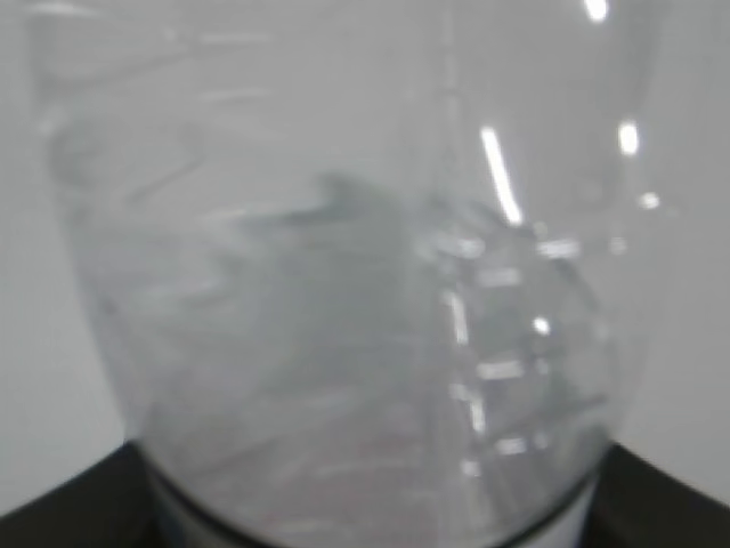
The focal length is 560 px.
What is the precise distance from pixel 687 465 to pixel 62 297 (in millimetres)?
374

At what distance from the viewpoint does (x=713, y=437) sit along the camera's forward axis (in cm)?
29.0

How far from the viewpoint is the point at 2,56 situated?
13.35 inches

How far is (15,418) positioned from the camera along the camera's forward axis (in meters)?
0.328

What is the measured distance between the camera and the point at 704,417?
294 mm

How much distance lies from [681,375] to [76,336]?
355 millimetres

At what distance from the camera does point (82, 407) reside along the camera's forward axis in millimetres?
338

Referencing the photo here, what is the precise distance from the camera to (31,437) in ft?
1.077

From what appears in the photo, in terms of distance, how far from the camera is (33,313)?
0.346 m

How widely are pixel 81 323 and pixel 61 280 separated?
1.27 inches

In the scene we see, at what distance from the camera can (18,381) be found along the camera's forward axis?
332 millimetres

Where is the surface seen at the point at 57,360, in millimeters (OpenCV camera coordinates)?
(-190, 65, 346)

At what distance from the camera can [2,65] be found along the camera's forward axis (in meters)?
0.339

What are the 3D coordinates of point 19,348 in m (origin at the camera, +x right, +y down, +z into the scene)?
(-0.207, 0.057, 0.335)

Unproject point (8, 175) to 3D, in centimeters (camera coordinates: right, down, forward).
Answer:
(-21.4, -4.7, 33.7)
